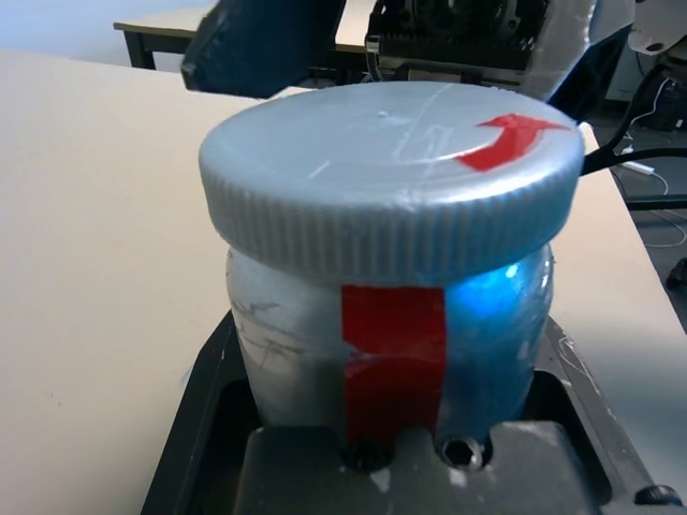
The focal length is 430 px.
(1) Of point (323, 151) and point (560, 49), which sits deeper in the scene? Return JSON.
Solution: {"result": "point (560, 49)"}
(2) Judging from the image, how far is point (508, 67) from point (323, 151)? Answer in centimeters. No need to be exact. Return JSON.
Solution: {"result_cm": 12}
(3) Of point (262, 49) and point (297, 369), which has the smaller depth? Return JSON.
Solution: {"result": "point (297, 369)"}
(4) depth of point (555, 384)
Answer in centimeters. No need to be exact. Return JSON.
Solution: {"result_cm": 8}
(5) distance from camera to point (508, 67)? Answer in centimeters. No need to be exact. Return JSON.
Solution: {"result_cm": 15}
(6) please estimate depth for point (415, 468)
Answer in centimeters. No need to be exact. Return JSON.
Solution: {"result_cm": 6}
